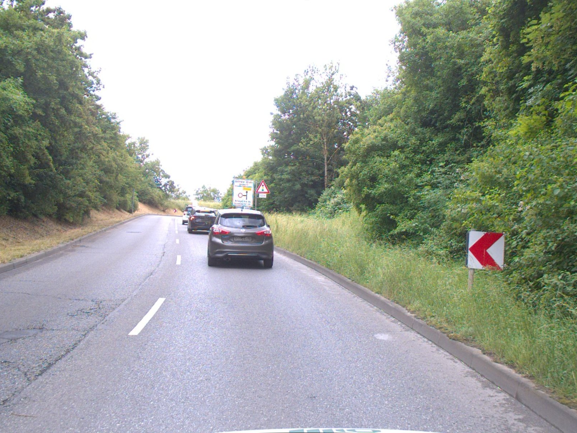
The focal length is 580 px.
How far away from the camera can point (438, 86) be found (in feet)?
57.4

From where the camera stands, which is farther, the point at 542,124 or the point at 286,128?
the point at 286,128

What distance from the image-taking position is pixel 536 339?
535cm

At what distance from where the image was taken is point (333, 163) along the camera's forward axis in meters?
53.5

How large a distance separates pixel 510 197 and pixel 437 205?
19.8 ft

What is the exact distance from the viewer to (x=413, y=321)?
26.4ft

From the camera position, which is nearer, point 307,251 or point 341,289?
point 341,289

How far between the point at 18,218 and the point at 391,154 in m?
14.9

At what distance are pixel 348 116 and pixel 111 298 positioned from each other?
158 feet

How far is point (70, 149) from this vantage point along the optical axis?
24.6 m

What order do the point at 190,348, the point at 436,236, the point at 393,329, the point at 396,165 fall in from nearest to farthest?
the point at 190,348 < the point at 393,329 < the point at 436,236 < the point at 396,165

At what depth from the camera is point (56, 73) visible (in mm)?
21783

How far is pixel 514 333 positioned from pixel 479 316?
1.14 metres

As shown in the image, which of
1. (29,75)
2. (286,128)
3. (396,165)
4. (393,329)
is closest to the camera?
(393,329)

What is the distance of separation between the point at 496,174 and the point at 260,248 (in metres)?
7.11

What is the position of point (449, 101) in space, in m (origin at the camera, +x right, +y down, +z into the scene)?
(4.70, -3.20, 16.85)

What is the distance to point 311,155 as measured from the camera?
52830mm

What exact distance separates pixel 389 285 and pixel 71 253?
1171cm

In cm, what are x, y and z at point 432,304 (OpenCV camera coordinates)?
(207, 121, 833)

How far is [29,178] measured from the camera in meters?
19.7

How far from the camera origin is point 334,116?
189 feet

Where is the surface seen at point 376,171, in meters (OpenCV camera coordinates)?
(2.65, -1.28, 17.51)

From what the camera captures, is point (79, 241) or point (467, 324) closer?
point (467, 324)
